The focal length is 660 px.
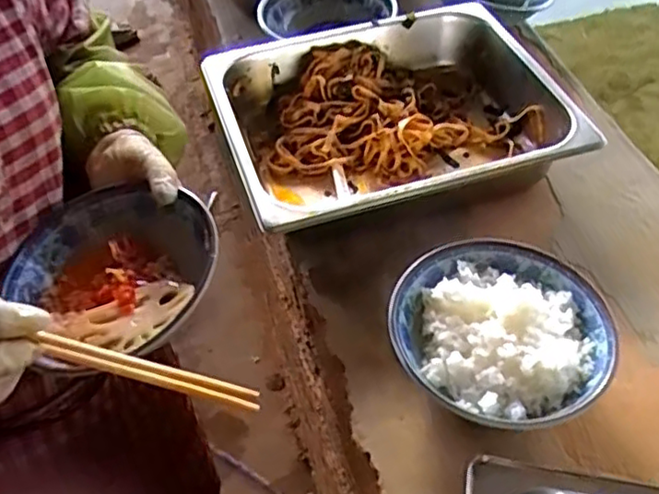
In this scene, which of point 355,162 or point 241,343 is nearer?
point 355,162

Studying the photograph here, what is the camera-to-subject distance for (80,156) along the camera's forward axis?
1.859 ft

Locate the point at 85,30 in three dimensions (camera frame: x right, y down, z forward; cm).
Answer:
(-24.0, -21.2, 65.2)

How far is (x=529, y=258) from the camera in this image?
53.8 centimetres

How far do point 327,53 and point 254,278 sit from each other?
1.03m

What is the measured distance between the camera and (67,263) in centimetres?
52.2

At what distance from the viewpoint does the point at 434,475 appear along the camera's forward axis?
0.46m

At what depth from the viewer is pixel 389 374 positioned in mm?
515

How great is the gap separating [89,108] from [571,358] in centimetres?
43.5

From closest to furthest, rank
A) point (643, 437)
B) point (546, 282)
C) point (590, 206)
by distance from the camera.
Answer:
1. point (643, 437)
2. point (546, 282)
3. point (590, 206)

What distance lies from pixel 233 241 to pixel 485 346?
1.32 metres

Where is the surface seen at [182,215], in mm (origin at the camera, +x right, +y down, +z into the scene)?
(-113, -25, 513)

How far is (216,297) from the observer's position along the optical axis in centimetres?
163.3

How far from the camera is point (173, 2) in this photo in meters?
2.40

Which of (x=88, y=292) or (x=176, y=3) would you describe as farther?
(x=176, y=3)

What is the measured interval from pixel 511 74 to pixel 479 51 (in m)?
0.06

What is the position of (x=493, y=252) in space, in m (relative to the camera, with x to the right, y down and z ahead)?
(0.134, 0.005, 0.541)

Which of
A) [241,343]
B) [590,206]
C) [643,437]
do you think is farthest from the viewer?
[241,343]

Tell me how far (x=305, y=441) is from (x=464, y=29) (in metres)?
0.94

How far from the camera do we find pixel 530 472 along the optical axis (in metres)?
0.46

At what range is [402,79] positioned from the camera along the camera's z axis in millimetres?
731

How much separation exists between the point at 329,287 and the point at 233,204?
1320mm

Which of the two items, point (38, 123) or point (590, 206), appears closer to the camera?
point (38, 123)
